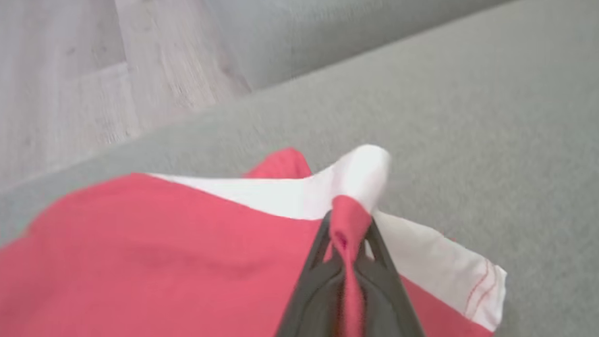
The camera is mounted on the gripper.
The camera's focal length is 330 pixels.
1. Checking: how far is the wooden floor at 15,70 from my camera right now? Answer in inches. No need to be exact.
41 in
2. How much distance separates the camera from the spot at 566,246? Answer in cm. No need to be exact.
16 cm
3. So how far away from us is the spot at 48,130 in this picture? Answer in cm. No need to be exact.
87 cm
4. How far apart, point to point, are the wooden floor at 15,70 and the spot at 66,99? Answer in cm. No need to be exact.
26 cm
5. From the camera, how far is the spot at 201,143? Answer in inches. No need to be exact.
10 in
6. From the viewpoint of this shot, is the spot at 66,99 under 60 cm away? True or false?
false
